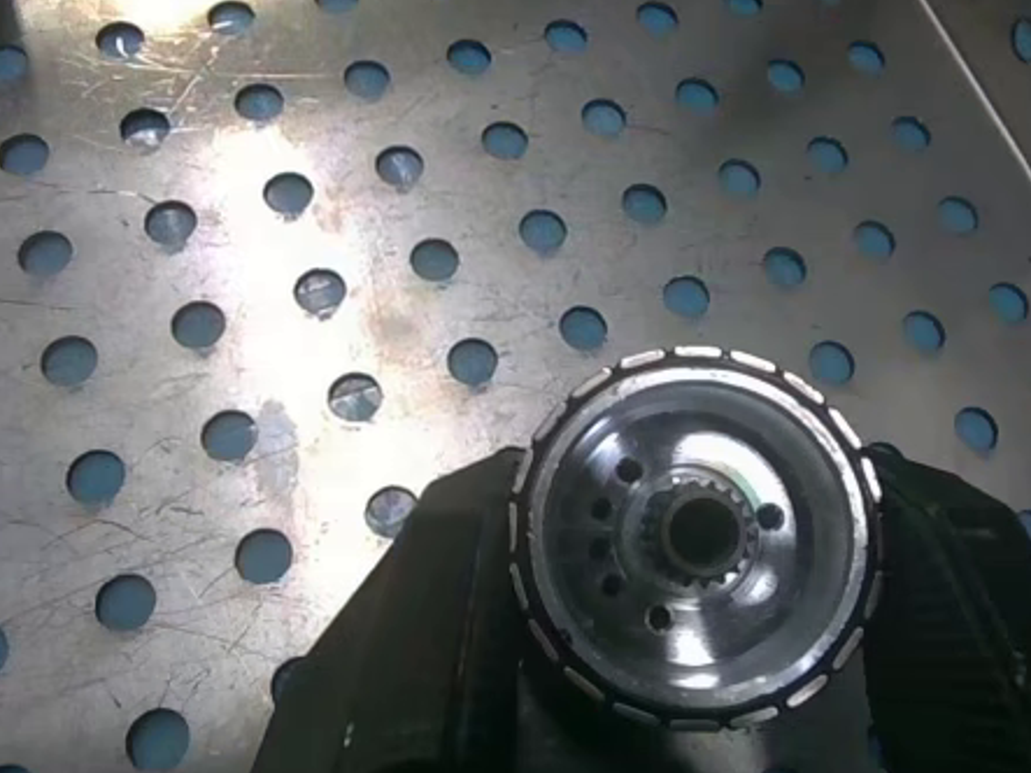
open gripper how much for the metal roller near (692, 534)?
approximately 3.6 centimetres
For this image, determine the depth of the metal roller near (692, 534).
approximately 9.4 centimetres
